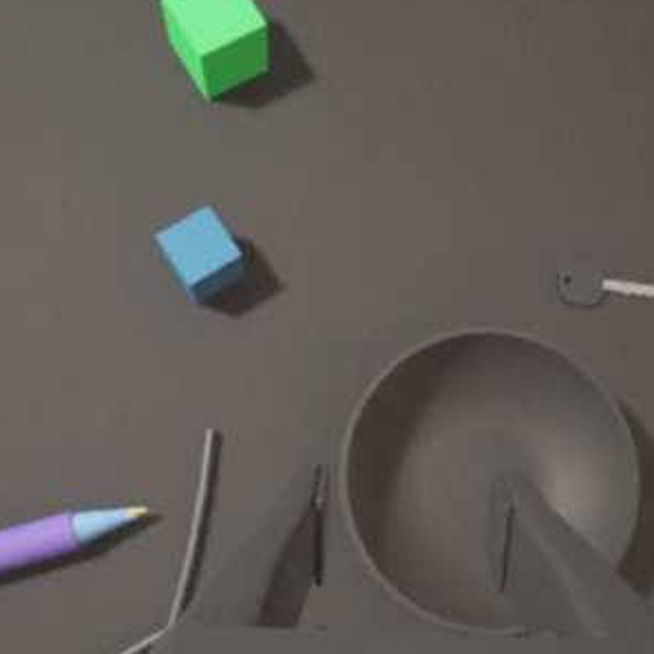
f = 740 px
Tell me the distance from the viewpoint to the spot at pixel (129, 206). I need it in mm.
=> approx. 380mm
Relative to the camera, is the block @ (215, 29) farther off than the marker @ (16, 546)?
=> yes
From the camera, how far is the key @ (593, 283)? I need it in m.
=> approx. 0.382m
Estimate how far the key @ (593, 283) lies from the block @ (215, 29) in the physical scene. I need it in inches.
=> approx. 8.7in
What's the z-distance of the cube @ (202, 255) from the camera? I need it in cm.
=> approx. 34.7cm
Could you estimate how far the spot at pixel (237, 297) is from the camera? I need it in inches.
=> approx. 14.6in
